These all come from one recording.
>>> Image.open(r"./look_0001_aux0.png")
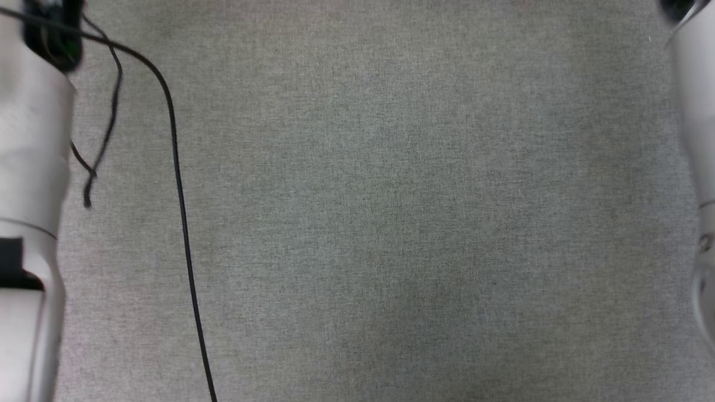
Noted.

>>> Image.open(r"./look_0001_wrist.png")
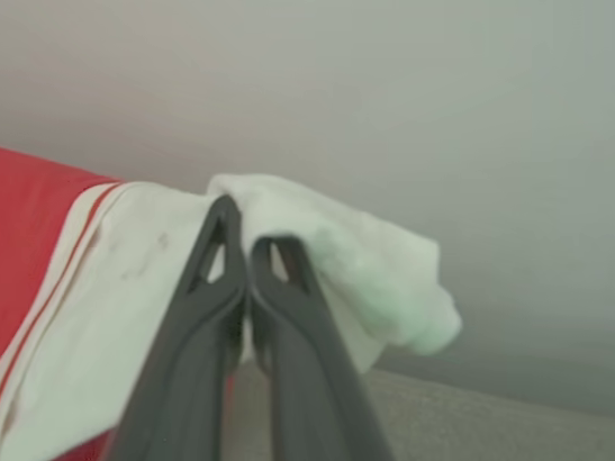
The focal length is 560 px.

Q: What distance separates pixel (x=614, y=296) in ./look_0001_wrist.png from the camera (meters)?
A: About 0.393 meters.
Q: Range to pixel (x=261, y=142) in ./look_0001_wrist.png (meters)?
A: About 0.319 meters.
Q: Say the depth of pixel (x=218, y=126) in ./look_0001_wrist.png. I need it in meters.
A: About 0.312 meters.
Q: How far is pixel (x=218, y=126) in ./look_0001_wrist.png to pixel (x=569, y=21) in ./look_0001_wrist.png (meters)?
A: About 0.183 meters.
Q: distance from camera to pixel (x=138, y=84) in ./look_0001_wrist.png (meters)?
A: About 0.294 meters.
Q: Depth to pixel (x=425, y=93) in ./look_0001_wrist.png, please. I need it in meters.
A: About 0.287 meters.
